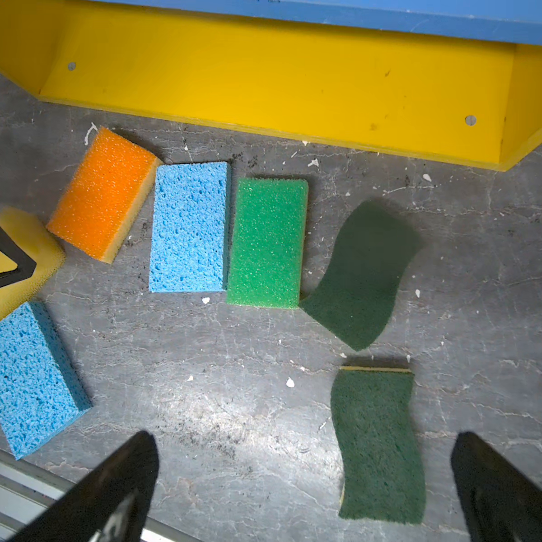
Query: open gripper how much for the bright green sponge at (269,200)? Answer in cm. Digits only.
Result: 6.6
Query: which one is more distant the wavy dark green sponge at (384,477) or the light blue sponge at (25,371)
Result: light blue sponge
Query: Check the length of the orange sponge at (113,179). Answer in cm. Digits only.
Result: 11.2
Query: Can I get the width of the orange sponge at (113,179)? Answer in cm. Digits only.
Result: 7.5
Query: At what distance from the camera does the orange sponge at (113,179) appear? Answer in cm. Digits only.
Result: 30.8
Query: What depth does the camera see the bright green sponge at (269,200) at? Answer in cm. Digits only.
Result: 28.7
